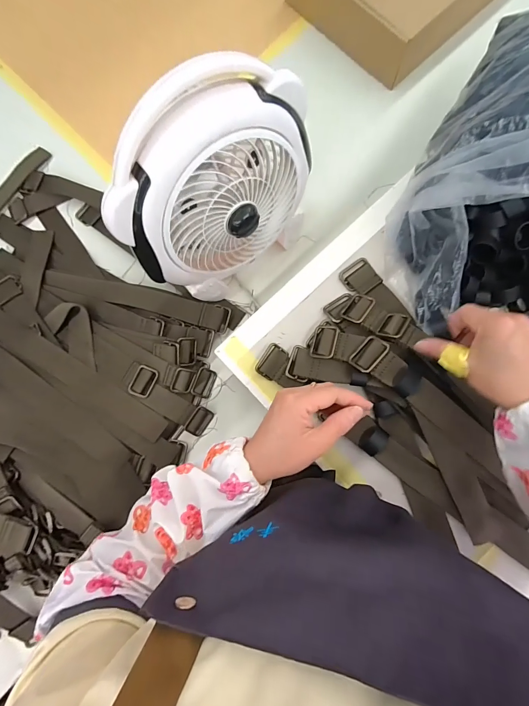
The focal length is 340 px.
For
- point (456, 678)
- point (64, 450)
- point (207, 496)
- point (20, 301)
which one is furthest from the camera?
point (20, 301)

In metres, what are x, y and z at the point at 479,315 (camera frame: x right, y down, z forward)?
(0.190, -0.033, 0.295)

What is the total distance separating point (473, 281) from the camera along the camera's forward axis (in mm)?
388

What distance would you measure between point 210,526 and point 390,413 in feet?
0.786

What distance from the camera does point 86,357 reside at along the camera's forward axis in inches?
18.79

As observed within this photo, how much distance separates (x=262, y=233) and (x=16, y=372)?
38.3cm

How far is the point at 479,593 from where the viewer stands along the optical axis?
20.2 centimetres

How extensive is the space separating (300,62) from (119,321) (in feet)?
1.768

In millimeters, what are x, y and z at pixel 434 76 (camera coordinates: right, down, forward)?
(283, -458, 556)

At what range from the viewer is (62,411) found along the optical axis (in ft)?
1.459

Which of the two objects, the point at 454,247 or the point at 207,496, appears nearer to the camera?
the point at 207,496

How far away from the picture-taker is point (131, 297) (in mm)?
505

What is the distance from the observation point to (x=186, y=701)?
0.524 feet

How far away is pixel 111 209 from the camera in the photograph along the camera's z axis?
12.68 inches

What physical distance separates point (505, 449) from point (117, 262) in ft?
1.894

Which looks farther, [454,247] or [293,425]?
[454,247]

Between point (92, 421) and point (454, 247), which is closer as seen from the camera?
point (454, 247)

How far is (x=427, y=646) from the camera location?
16.6cm

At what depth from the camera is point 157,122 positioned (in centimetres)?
29.8

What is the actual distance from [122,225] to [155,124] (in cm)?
9.7

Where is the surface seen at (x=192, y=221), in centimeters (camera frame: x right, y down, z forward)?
(-8.0, -14.5, 37.0)

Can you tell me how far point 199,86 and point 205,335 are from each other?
0.295 m

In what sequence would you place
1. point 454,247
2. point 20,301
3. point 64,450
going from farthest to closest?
point 20,301, point 64,450, point 454,247
